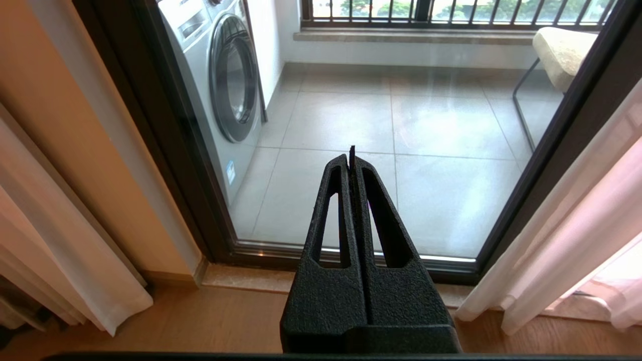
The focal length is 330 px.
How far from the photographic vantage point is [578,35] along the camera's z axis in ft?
1.772

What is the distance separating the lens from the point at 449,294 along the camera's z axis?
3.106ft
